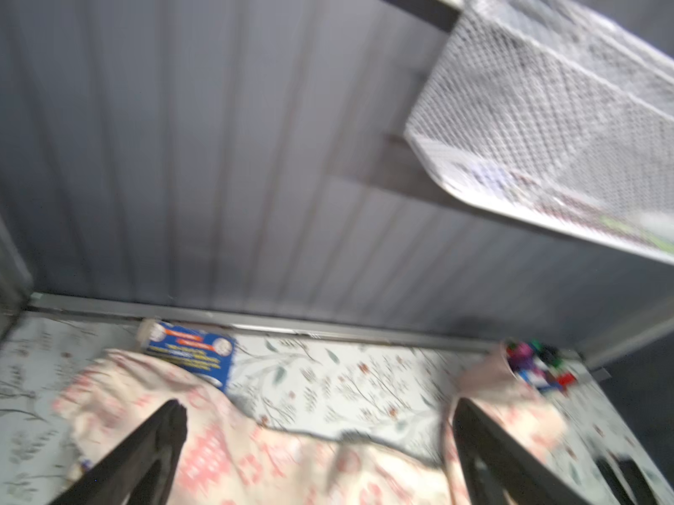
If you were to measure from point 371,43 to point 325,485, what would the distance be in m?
0.465

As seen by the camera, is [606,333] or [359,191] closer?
[359,191]

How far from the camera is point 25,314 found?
34.7 centimetres

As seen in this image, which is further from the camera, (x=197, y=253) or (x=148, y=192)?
(x=197, y=253)

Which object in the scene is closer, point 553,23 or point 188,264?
point 553,23

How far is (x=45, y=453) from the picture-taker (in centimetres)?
27.8

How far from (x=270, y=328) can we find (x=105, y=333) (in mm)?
236

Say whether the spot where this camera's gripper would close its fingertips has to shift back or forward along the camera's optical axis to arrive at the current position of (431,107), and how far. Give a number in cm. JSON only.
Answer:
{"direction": "forward", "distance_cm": 15.9}

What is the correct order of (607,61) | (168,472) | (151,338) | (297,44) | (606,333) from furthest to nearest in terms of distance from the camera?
(606,333), (151,338), (607,61), (297,44), (168,472)

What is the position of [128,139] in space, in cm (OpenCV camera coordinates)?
(-20.9, -10.5, 26.7)

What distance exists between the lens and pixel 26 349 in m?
0.325

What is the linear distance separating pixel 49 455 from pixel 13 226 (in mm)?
248

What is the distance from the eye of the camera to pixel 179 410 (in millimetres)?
89

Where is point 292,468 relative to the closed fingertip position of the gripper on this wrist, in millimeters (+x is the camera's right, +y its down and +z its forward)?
(-50, 208, 265)

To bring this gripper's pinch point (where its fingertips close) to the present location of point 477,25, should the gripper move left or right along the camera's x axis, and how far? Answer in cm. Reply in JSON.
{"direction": "right", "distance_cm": 11.1}

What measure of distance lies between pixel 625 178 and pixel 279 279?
16.98 inches

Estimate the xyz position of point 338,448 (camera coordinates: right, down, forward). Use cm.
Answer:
(0.1, 25.5, 39.4)

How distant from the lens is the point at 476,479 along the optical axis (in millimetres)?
85

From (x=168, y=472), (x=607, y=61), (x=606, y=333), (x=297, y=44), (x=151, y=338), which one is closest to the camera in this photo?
(x=168, y=472)

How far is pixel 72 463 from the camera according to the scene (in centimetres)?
28.2

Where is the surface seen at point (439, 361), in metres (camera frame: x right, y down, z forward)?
(0.194, 0.197, 0.564)

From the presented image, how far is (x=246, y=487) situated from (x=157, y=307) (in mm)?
277

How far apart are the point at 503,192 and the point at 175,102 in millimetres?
294

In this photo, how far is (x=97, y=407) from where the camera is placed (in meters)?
0.272

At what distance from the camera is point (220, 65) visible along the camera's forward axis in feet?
0.784

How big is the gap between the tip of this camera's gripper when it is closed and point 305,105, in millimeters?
258

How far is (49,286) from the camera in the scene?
0.384 metres
